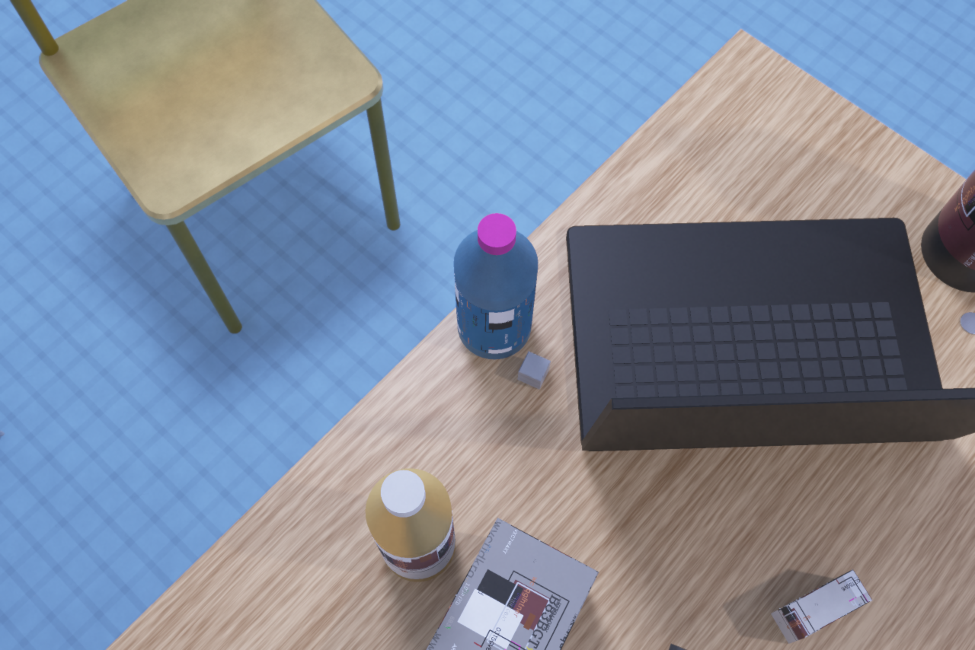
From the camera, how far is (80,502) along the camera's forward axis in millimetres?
1797

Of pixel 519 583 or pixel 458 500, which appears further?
pixel 458 500

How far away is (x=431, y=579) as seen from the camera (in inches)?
32.90

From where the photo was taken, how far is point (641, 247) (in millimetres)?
950

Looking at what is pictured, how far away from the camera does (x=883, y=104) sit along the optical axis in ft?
7.07

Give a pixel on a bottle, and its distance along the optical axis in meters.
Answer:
[412,524], 0.698 meters

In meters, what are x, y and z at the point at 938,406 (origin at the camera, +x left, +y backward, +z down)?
(-0.322, -0.707, 0.059)

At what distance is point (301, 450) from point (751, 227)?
1.11 meters

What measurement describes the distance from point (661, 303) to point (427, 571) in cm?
33.1

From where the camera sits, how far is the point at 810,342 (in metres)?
0.91

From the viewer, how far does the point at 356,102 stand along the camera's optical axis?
1.59 meters

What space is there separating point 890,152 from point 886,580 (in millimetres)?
435

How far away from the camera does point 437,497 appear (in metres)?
0.72

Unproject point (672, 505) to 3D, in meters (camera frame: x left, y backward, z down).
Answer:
(-0.162, -0.862, 0.157)

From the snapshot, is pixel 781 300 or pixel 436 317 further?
pixel 436 317

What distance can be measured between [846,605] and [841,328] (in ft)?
0.85

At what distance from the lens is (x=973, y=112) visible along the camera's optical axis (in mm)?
2148

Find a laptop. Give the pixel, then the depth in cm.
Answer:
(754,336), 91.3 cm

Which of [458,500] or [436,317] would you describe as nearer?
[458,500]
